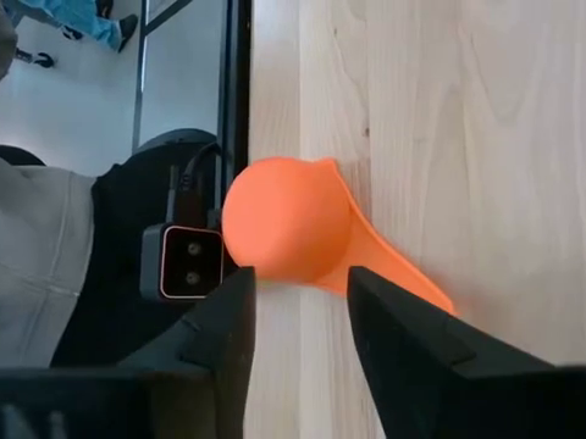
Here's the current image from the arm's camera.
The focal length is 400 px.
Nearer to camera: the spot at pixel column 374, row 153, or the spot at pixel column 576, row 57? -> The spot at pixel column 576, row 57, by the look of it.
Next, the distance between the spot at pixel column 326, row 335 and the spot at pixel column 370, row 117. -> It's about 11.8 cm.
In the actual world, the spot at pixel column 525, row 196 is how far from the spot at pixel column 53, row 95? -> I get 306.3 cm.
